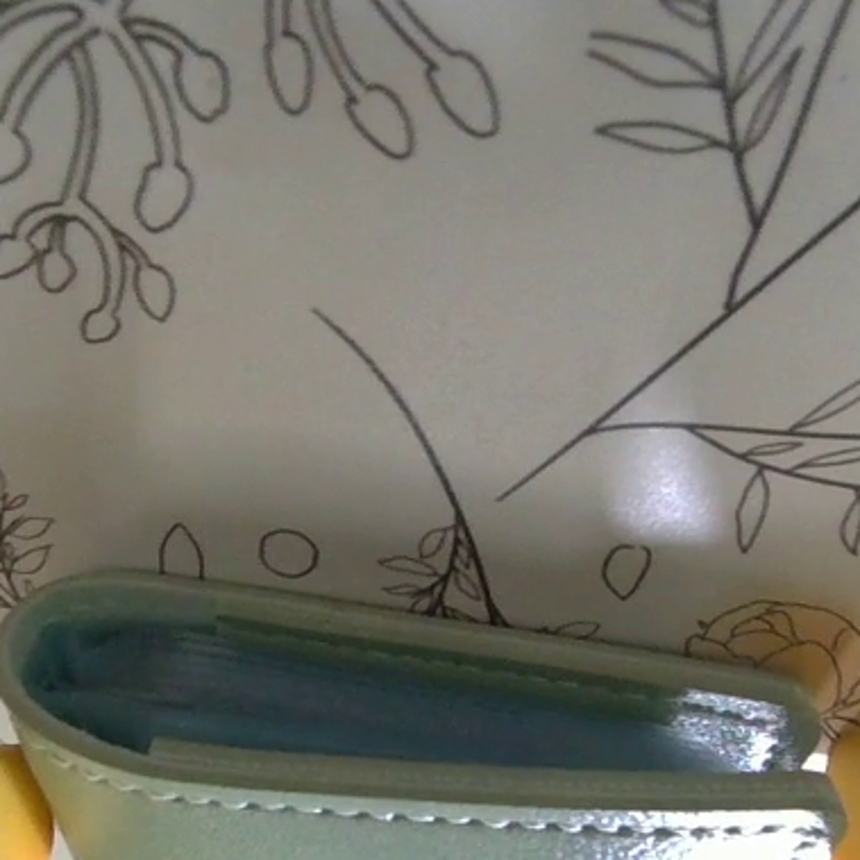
<question>Does reaching the pale green card holder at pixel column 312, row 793 mean moving the hand left or right?</question>
<answer>left</answer>
